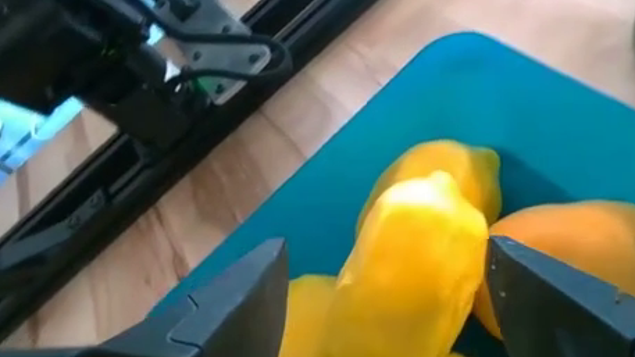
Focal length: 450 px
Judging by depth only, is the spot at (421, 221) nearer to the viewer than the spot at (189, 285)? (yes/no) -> Yes
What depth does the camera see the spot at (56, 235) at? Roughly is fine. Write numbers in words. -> Thirty-two centimetres
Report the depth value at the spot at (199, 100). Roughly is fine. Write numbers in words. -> Thirty-one centimetres
